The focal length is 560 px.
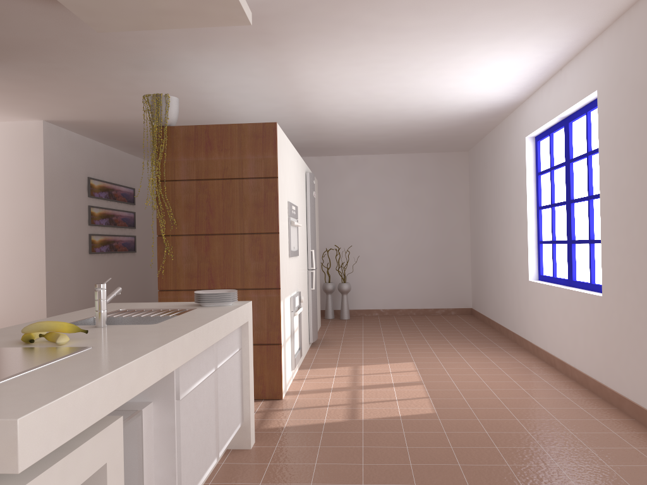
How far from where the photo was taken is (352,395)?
410 centimetres

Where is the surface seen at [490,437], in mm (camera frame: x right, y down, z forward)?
(940, 1100, 3151)

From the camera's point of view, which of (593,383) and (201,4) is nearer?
(201,4)

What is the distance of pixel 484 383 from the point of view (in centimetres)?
439

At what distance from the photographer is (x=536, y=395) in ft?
13.1

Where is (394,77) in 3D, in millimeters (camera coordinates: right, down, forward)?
(595, -1382, 4686)

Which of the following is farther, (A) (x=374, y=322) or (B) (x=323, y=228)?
(B) (x=323, y=228)

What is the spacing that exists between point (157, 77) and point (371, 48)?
1790 mm

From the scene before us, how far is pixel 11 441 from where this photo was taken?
1019 millimetres

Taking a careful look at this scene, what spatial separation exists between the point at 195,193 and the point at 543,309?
329cm

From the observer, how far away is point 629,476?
260cm

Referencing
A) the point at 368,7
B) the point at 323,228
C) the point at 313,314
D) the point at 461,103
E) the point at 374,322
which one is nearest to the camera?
the point at 368,7

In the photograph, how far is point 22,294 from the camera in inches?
234

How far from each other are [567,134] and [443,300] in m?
4.29

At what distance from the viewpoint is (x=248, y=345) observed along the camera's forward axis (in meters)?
3.06

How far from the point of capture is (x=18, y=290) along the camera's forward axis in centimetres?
595

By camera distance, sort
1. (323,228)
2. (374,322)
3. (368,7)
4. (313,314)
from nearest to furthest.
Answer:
(368,7) → (313,314) → (374,322) → (323,228)

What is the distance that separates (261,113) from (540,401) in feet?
12.6

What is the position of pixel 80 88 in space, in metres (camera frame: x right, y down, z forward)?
(-2.08, -1.32, 4.80)

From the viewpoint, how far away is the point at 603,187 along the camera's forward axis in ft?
12.5

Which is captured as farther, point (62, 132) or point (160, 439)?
point (62, 132)

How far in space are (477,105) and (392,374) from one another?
9.42 ft

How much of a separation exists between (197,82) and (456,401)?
3.26m
